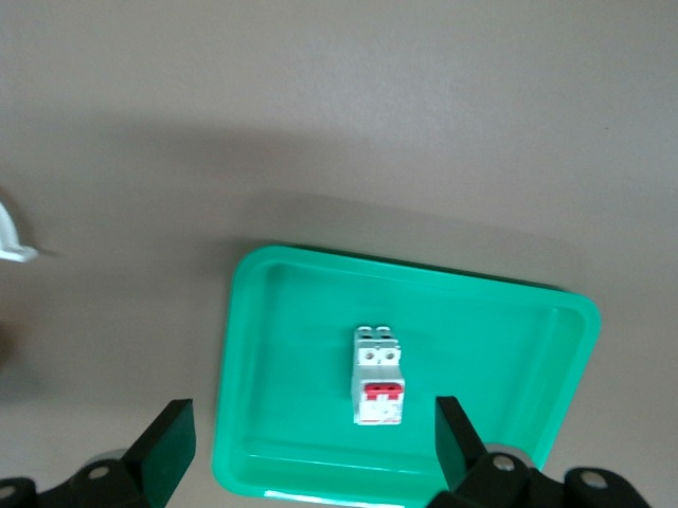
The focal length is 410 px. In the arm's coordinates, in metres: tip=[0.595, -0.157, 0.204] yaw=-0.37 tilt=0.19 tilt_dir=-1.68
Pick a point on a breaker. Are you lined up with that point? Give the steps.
Breaker: pixel (377, 385)
Where the gripper would land: (315, 264)
Offset right in the picture ≈ 0.047 m
Offset up in the picture ≈ -0.091 m
Picture right, in the arm's axes = (cos(yaw), sin(yaw)) = (cos(-0.37), sin(-0.37)) = (0.932, -0.362)
Picture up, in the arm's axes = (-sin(yaw), cos(yaw)) = (0.362, 0.932)
Move = offset right · picture right + offset up · picture up = 0.047 · (0.932, -0.362) + (-0.091) · (0.362, 0.932) = (0.011, -0.102) m
New position = tip + move = (0.595, -0.157) + (0.011, -0.102) = (0.606, -0.259) m
Length of the move = √(0.011² + (-0.102)²) = 0.103 m
Lined up (within 0.02 m)? 0.103 ≥ 0.02, so no
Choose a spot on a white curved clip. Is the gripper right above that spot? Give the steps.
White curved clip: pixel (13, 251)
Where the gripper would land: (315, 264)
Offset right in the picture ≈ -0.244 m
Offset up in the picture ≈ 0.015 m
Picture right, in the arm's axes = (cos(yaw), sin(yaw)) = (cos(-0.37), sin(-0.37)) = (0.932, -0.362)
Picture up, in the arm's axes = (-sin(yaw), cos(yaw)) = (0.362, 0.932)
Move = offset right · picture right + offset up · picture up = -0.244 · (0.932, -0.362) + 0.015 · (0.362, 0.932) = (-0.222, 0.102) m
New position = tip + move = (0.595, -0.157) + (-0.222, 0.102) = (0.373, -0.055) m
Length of the move = √((-0.222)² + 0.102²) = 0.244 m
Lined up (within 0.02 m)? 0.244 ≥ 0.02, so no
